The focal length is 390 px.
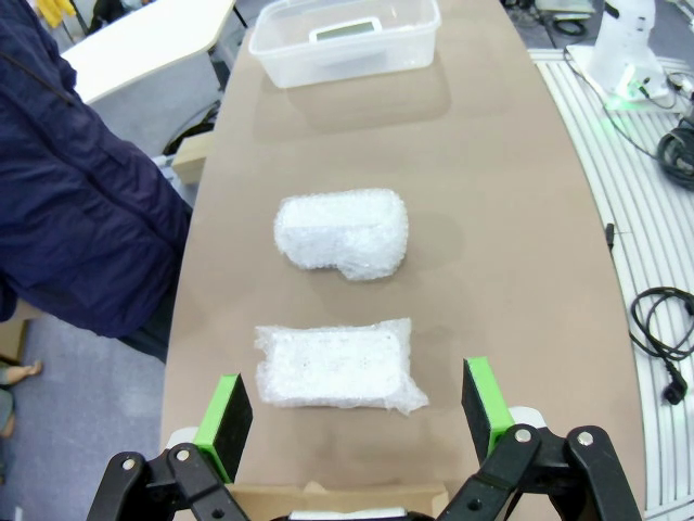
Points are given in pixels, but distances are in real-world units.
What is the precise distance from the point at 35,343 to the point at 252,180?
214.4cm

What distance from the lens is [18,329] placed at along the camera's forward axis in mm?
1763

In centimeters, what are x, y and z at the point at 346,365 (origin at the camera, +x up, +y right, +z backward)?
(-10.0, -0.4, -39.3)

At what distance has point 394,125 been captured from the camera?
58.7 cm

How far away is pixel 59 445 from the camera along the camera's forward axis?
1471 mm

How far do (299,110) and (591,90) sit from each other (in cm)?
65.4

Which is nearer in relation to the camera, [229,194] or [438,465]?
[438,465]

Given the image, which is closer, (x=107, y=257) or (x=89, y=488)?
(x=107, y=257)

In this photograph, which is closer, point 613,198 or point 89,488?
point 613,198

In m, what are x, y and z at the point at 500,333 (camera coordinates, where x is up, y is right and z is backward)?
(-0.077, 0.172, -0.427)

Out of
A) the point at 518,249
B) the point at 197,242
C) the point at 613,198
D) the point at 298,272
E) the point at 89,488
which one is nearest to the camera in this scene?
the point at 518,249

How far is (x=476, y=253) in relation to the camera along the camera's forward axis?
47.4 cm

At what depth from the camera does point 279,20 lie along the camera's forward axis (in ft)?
2.223

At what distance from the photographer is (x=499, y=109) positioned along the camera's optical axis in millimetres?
565

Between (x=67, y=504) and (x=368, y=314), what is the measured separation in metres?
2.011

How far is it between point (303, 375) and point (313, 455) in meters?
0.102

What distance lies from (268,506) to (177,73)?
2.923m

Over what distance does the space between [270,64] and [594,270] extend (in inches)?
23.27

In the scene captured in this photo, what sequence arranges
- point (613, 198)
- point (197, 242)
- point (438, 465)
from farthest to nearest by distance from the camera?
point (613, 198), point (197, 242), point (438, 465)

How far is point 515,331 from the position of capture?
42.4cm

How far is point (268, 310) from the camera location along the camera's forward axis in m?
0.496

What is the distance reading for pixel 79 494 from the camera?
1.345m

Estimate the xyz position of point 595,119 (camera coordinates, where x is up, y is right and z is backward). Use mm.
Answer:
(313, 522, -684)
